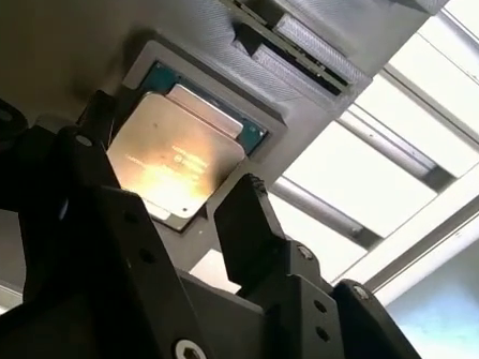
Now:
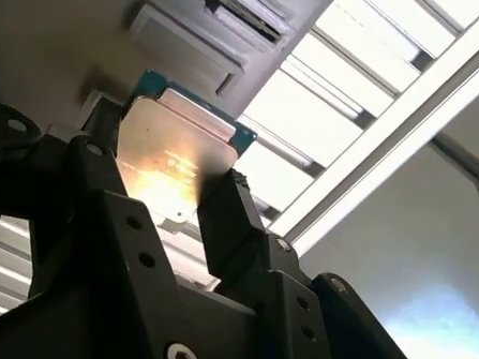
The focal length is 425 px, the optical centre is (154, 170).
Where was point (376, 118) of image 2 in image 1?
[456, 178]
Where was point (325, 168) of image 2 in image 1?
[382, 238]
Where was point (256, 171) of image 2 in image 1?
hidden
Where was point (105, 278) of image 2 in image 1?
on the gripper
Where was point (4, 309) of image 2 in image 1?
out of view
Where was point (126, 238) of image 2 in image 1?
on the gripper
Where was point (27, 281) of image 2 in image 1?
out of view
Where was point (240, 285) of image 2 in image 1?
on the gripper
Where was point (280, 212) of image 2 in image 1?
hidden
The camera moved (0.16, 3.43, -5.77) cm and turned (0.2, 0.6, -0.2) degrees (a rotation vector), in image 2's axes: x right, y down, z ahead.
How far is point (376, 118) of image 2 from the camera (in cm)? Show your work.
Same point in image 1: (456, 178)
Lens distortion: small
Without the rotation = (456, 178) rotated by (-0.2, -0.6, 0.2) degrees = (449, 180)
Shift in x = 449 - 376 = 73 px
Pixels from centre = 449 - 154 = 295 px
Depth = (focal length * move right - pixels from centre * move ahead) / shift = (425 * 0.16 - 295 * (-5.77)) / 73 = (68 - (-1702.15)) / 73 = 1770.15 / 73 = 24.2 cm
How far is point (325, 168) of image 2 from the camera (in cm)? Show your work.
Same point in image 1: (382, 238)
Lens distortion: small
Without the rotation = (382, 238) rotated by (-0.2, -0.6, 0.2) degrees = (376, 240)
Shift in y = 240 - 168 = 72 px
Pixels from centre = 240 - 170 = 70 px
Depth = (focal length * move down - pixels from centre * move ahead) / shift = (425 * 3.43 - 70 * (-5.77)) / 72 = (1457.75 - (-403.9)) / 72 = 1861.65 / 72 = 25.9 cm
